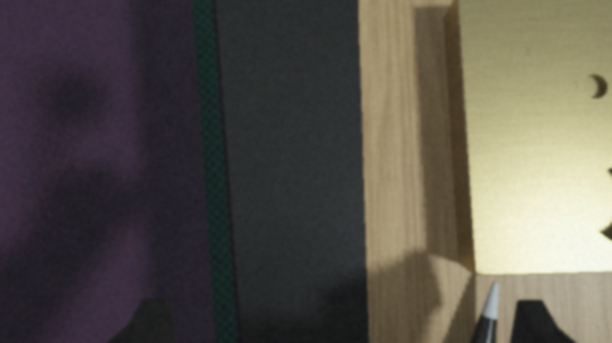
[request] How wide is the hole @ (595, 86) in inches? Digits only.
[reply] 0.3
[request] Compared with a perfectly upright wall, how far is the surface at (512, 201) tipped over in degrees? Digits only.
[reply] 90
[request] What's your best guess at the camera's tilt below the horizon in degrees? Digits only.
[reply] 84
